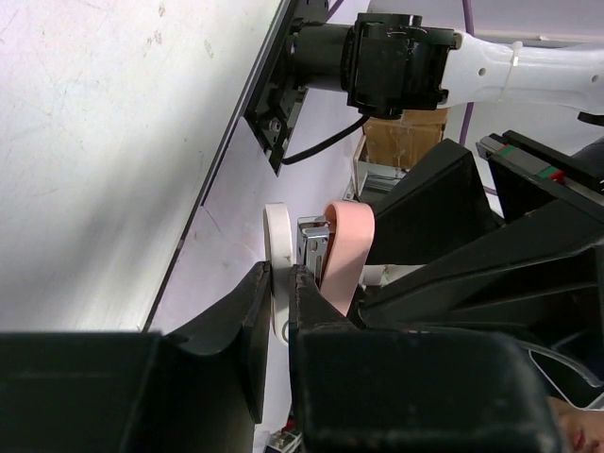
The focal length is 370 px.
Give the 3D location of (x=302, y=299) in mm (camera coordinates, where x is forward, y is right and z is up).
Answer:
(101, 2, -19)

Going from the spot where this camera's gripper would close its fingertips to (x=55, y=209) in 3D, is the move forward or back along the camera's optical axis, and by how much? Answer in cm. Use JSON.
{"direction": "forward", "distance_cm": 3.6}

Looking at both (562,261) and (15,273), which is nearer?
(562,261)

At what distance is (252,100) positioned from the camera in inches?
13.31

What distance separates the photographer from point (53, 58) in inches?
6.56

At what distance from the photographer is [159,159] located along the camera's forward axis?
9.69 inches

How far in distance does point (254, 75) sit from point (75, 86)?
0.609ft

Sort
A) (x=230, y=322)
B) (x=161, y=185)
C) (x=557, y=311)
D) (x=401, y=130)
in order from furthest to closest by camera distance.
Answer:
(x=401, y=130) → (x=161, y=185) → (x=557, y=311) → (x=230, y=322)

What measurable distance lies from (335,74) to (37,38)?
10.25 inches

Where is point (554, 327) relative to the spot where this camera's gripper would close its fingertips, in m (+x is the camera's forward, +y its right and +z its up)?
(0.003, 0.113, -0.024)

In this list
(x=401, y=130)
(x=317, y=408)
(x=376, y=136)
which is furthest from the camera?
(x=376, y=136)

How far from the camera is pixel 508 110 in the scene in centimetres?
83.4

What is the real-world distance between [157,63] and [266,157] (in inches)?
7.13

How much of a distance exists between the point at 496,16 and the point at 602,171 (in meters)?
0.609

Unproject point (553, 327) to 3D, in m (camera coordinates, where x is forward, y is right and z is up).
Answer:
(0.153, 0.108, -0.040)

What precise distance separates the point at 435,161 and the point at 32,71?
0.601ft

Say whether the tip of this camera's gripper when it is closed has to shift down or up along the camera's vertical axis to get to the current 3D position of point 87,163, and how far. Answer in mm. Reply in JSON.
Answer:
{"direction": "up", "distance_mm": 52}

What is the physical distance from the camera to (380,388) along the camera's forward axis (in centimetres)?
3.1

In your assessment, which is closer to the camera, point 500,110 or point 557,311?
point 557,311

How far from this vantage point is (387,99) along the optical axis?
1.092 feet

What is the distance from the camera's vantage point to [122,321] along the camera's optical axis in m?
0.249

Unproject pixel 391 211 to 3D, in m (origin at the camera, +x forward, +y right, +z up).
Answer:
(0.167, 0.043, 0.008)

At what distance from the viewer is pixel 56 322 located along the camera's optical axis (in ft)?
0.657

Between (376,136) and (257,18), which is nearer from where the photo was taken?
(257,18)

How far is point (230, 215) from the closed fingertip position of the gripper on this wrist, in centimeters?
21.3

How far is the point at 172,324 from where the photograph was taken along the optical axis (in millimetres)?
303

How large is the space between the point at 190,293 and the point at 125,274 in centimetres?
8.4
